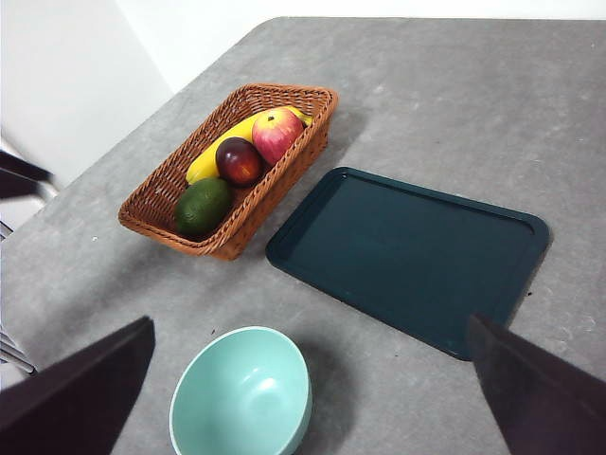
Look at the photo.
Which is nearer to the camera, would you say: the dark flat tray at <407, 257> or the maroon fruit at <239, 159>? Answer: The dark flat tray.
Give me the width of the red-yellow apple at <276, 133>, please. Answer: Approximately 6.6 centimetres.
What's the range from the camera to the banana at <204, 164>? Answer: Approximately 57.8 centimetres.
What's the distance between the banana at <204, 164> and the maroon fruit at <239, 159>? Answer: Approximately 6.4 centimetres.
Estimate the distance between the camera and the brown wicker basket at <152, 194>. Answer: Approximately 57.9 centimetres.
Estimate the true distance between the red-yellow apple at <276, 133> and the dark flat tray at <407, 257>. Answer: Approximately 23.1 centimetres.
